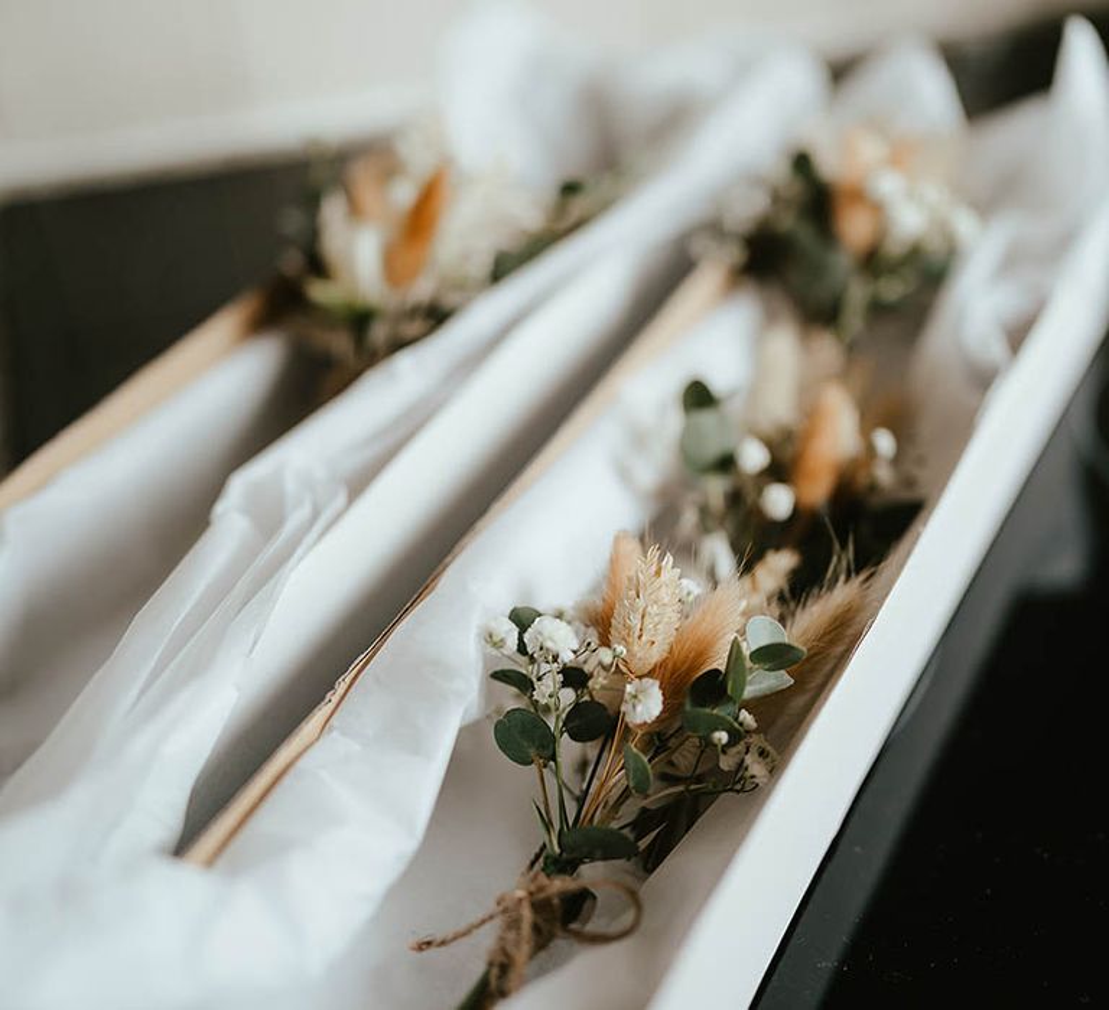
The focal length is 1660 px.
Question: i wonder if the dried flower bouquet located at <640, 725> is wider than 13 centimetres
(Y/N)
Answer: N

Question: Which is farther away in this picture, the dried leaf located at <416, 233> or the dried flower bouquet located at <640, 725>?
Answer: dried leaf

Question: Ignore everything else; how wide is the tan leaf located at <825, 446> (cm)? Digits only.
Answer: 1.5

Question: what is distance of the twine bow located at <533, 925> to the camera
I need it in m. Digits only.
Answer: 0.359

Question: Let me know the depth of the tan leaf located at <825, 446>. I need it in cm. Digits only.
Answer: 44.2

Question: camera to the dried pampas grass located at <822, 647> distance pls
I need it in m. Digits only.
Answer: 0.385

